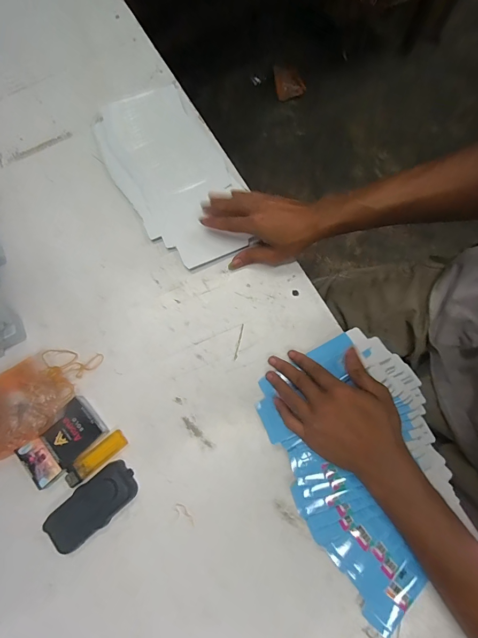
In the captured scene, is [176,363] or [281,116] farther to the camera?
[281,116]

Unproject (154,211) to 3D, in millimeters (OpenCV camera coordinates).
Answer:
(-128, -162, 487)

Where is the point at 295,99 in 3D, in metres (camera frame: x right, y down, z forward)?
(0.233, -0.896, 1.312)

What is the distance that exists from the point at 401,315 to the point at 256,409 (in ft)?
0.797

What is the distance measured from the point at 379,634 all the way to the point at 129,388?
38.7 centimetres

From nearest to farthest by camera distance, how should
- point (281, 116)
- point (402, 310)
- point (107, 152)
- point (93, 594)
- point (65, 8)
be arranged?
point (93, 594), point (402, 310), point (107, 152), point (65, 8), point (281, 116)

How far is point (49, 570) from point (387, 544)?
0.382 m

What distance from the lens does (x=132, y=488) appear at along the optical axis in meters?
0.383

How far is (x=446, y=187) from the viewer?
1.160 ft

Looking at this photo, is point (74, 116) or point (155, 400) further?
point (74, 116)

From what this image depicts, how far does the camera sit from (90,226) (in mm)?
493

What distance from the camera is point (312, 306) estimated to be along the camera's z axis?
0.441 metres

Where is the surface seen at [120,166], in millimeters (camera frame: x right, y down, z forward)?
(-188, -241, 509)

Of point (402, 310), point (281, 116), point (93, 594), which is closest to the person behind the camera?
point (93, 594)

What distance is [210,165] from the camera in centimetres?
50.0

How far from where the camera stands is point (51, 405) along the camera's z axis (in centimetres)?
40.1

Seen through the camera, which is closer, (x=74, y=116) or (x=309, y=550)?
(x=309, y=550)

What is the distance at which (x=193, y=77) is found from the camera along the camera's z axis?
123.6cm

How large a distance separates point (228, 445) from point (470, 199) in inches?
15.73

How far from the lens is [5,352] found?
0.448 meters

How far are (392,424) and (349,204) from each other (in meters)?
0.253

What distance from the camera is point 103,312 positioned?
457 millimetres

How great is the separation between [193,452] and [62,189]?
1.480ft
